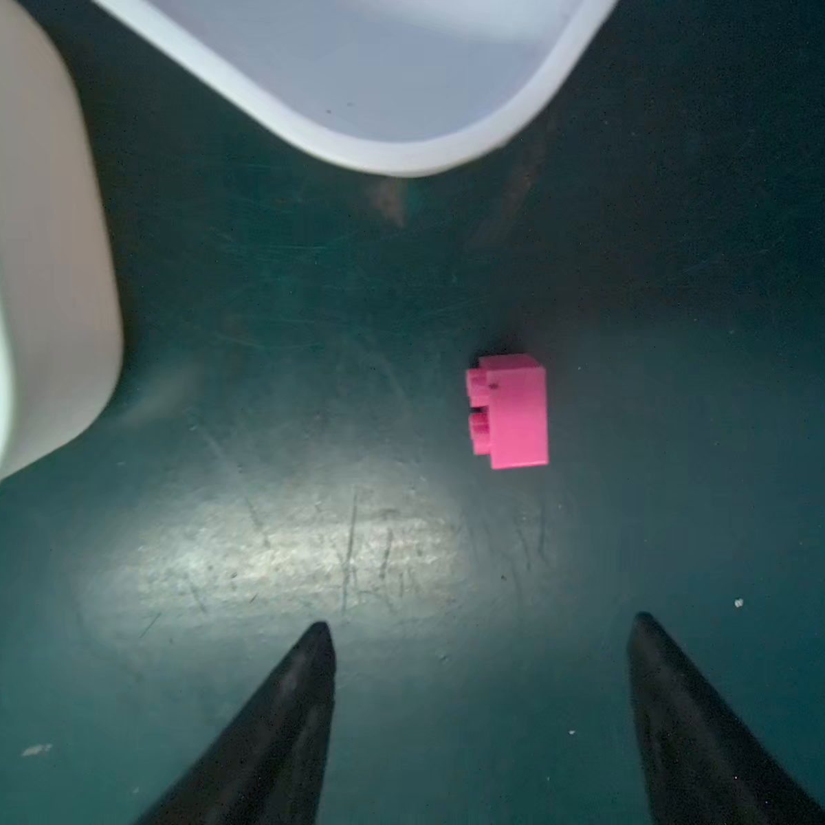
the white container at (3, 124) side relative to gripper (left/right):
Left
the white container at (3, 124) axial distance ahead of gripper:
6.7 cm
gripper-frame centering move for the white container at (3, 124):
Left by 11.3 cm and up by 8.9 cm
